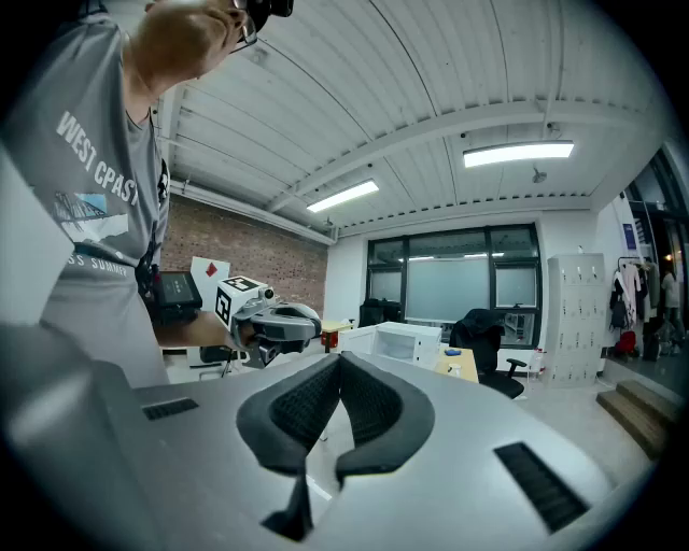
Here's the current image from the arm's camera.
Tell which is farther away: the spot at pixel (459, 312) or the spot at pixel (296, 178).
spot at pixel (459, 312)

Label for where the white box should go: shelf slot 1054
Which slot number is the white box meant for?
The white box is meant for slot 1054.

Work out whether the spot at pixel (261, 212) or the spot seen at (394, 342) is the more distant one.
spot at pixel (261, 212)

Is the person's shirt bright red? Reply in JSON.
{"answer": false}

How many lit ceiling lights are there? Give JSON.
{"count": 2}

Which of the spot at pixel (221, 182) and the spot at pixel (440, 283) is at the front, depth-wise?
spot at pixel (221, 182)

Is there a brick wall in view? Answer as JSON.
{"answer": true}

